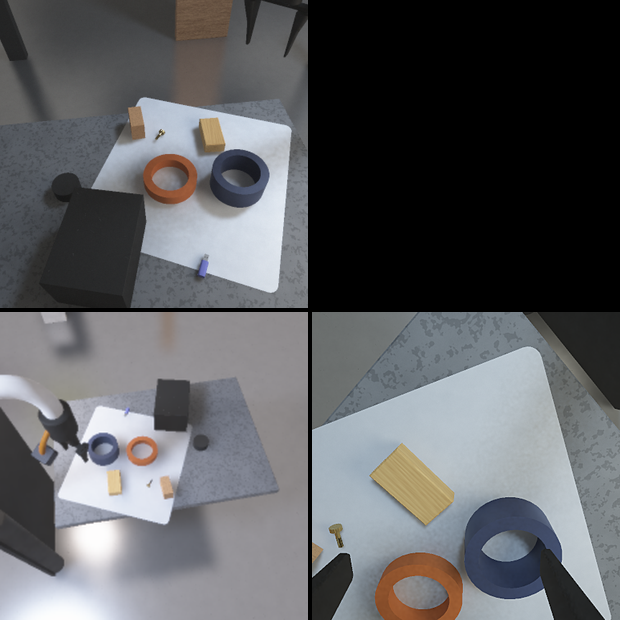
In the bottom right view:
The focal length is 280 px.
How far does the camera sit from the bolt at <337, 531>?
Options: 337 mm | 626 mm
337 mm
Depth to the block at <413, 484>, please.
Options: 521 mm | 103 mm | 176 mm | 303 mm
303 mm
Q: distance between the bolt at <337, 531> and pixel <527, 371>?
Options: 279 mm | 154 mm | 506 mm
279 mm
